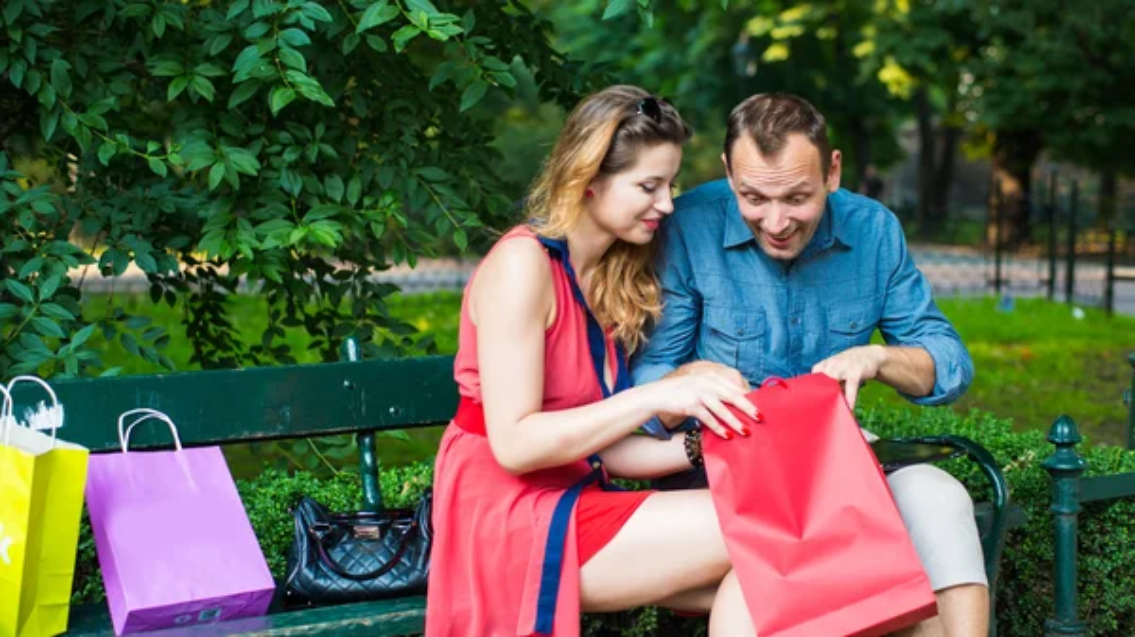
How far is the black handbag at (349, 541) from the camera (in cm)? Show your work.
Endpoints: (289, 549), (429, 549)
Actual span ~ 31.1 cm
Apparent span = 429 - 289 = 140 px
Focal length ~ 1430 px
Depth = focal length * actual span / apparent span = 1430 * 31.1 / 140 = 317.7 cm
